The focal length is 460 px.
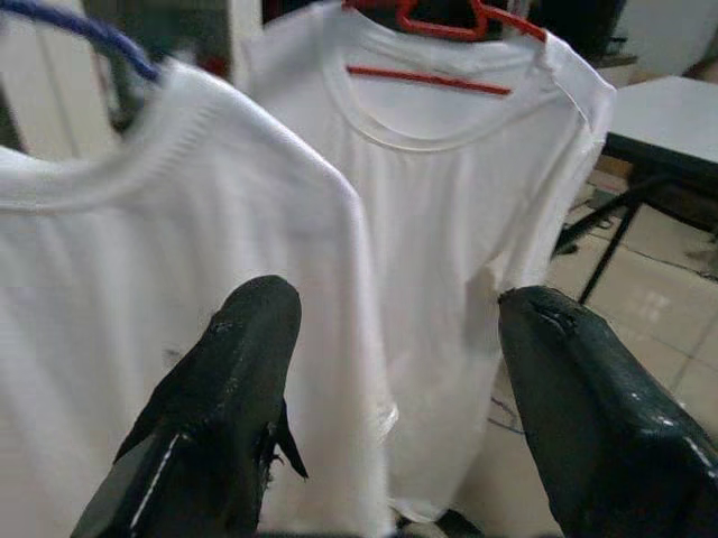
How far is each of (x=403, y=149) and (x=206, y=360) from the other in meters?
0.403

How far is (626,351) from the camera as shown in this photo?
2.78 inches

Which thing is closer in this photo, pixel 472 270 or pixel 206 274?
pixel 206 274

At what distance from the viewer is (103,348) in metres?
0.257

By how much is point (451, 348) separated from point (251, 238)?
405 mm

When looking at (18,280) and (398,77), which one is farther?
(398,77)

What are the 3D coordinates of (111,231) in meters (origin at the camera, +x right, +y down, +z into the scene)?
(-0.123, -0.018, 0.223)

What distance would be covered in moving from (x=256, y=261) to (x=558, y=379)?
0.184 metres

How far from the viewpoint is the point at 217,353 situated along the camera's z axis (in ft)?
0.233

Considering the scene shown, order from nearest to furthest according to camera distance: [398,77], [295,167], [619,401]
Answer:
[619,401] → [295,167] → [398,77]

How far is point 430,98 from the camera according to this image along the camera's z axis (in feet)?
1.387

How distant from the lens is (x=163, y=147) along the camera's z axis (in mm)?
197

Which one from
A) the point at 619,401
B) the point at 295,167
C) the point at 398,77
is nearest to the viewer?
the point at 619,401

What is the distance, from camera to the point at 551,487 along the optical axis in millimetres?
77

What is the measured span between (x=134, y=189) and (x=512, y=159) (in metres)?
0.354

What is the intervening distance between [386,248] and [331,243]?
10.89 inches

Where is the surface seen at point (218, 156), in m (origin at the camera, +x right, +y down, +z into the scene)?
(-0.064, -0.049, 0.202)

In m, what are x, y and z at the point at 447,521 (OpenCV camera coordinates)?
(0.148, 0.447, 0.800)

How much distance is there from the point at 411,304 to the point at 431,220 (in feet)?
0.362

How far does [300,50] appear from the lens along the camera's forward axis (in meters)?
0.398

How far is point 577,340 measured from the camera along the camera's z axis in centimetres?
7.2

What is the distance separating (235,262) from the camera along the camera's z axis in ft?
0.757

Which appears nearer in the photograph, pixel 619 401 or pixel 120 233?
pixel 619 401
